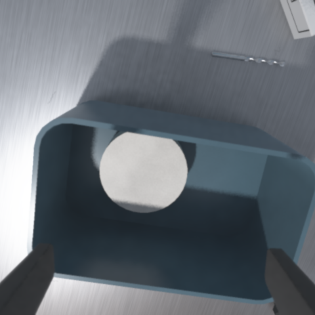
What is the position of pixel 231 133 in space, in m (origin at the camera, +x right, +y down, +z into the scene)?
(0.044, -0.014, 0.201)

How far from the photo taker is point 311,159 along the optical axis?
25.3 centimetres

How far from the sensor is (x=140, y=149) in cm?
22.4

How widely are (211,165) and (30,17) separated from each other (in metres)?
0.16

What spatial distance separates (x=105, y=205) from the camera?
0.26 metres

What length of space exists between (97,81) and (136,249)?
0.382 ft

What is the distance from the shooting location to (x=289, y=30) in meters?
0.23

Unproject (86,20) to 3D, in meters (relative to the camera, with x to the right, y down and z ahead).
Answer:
(-0.047, -0.090, 0.225)

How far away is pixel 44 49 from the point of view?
0.23 meters

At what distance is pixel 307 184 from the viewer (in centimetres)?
18.5

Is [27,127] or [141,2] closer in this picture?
[141,2]

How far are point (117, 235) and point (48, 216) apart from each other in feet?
0.17

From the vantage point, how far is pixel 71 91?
0.779ft

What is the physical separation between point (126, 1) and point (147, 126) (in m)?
0.10

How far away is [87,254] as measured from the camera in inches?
8.28

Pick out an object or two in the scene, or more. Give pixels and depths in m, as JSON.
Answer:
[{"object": "cap", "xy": [143, 171], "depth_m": 0.228}, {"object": "bin", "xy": [184, 234], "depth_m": 0.257}]
